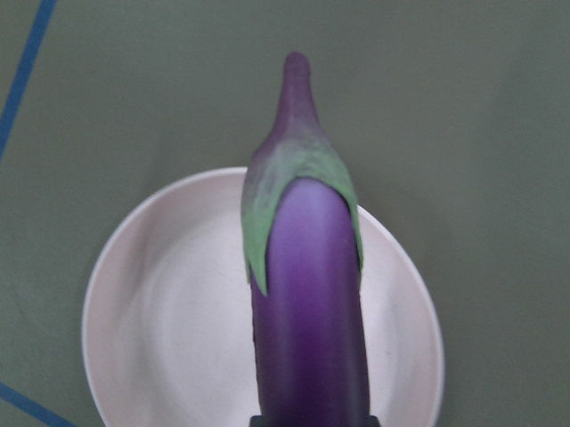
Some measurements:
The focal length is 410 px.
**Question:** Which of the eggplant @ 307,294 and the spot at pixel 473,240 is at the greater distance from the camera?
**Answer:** The spot at pixel 473,240 lies farther out.

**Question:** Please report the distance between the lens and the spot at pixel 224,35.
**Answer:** Its depth is about 25.3cm.

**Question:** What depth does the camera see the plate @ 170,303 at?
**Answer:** 26.6cm from the camera.

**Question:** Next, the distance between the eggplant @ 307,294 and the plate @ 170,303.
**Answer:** Looks like 18.2cm.

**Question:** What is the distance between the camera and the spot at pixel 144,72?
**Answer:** It's roughly 26.1cm from the lens.

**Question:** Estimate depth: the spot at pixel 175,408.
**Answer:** Roughly 26.5cm from the viewpoint.

